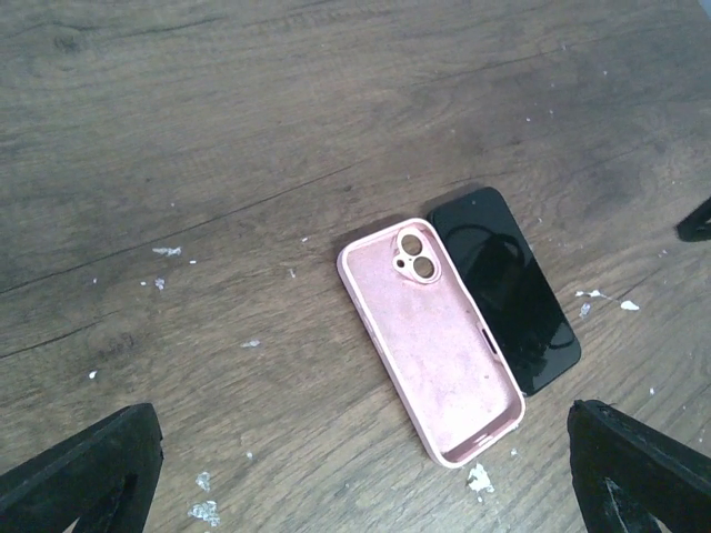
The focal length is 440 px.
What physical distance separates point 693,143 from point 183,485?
0.573 m

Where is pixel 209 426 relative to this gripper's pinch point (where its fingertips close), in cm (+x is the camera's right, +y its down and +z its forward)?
(-8.0, 4.8, 13.4)

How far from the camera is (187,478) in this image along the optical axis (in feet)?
0.718

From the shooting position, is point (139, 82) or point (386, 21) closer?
point (139, 82)

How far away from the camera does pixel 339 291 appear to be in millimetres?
277

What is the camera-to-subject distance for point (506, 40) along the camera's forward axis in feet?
1.340

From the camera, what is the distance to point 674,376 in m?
0.358

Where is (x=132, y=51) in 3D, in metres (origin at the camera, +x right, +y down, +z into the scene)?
(-0.145, -0.140, 0.275)

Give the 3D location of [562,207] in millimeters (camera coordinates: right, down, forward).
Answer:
(173, -54, 369)

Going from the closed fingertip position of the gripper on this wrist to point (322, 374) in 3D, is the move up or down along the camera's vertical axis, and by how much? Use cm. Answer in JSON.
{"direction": "down", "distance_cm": 2.7}

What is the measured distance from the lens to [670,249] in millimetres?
404

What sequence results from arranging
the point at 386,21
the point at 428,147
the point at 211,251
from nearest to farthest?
the point at 211,251 < the point at 428,147 < the point at 386,21

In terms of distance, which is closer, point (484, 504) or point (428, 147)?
point (484, 504)

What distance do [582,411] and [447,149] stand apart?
0.934 feet

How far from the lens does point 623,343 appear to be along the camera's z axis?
0.349 m

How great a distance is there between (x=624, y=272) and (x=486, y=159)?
0.158m

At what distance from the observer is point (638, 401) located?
33.7 cm

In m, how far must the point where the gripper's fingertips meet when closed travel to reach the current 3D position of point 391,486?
0.184

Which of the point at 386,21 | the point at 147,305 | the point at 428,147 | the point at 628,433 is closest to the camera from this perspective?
the point at 628,433

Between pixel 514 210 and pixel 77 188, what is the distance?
0.303 metres

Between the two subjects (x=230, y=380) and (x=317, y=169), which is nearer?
(x=230, y=380)

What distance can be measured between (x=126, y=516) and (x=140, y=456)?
0.034 ft

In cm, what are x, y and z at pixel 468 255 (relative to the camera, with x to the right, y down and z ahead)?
(7.7, -1.0, 31.1)

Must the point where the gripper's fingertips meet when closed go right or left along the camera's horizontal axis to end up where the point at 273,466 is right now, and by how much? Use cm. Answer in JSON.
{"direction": "left", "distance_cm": 4.7}

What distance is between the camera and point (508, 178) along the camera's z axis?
35.7cm

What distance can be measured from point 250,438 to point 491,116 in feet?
1.028

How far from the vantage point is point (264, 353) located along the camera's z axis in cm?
25.0
